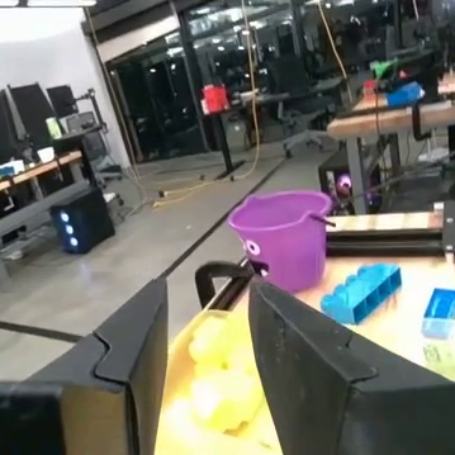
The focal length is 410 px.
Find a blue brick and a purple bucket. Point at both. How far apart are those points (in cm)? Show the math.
Blue brick: at (369, 288), depth ≈ 58.2 cm
Purple bucket: at (295, 226), depth ≈ 60.9 cm
Offset across the image ≈ 13.2 cm
Depth offset = 60.9 − 58.2 = 2.7 cm
Straight-line distance = √(offset across the image² + depth offset²) = √(13.2² + 2.7²) = 13.5 cm
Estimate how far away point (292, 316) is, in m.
0.084
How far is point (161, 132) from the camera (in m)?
5.935
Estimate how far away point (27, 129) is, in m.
4.288
